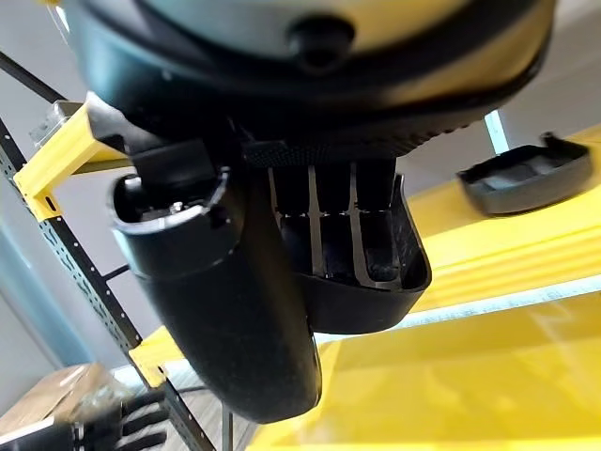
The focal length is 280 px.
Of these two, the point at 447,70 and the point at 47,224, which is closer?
the point at 447,70

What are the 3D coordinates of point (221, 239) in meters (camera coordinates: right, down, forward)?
(-0.016, 0.001, 0.056)

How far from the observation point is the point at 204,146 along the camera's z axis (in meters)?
0.054

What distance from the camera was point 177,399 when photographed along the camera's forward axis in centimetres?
65.6

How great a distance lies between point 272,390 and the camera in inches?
3.11

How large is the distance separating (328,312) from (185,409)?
748mm

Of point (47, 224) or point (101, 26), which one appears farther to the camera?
point (47, 224)

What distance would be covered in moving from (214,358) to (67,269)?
0.710 meters

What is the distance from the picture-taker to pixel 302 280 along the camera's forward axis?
8.3cm

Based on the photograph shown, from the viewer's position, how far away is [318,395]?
9.4cm

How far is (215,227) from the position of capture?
0.055 metres

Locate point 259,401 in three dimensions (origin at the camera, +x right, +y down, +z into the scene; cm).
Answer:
(-1.1, 4.7, 8.0)

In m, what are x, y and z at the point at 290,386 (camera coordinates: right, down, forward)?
(-0.003, 0.043, 0.081)

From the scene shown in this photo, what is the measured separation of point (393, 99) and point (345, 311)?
6.4cm

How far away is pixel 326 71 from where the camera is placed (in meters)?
0.045

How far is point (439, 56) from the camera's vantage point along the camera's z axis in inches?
1.69

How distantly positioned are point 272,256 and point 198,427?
79.4cm

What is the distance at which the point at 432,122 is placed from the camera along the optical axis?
5.2 centimetres

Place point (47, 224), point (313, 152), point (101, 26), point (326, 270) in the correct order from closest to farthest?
1. point (101, 26)
2. point (313, 152)
3. point (326, 270)
4. point (47, 224)

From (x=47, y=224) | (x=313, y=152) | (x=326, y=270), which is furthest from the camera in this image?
(x=47, y=224)

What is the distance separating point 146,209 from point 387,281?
80 mm

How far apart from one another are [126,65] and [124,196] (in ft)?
0.084

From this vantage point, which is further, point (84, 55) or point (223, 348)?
point (223, 348)
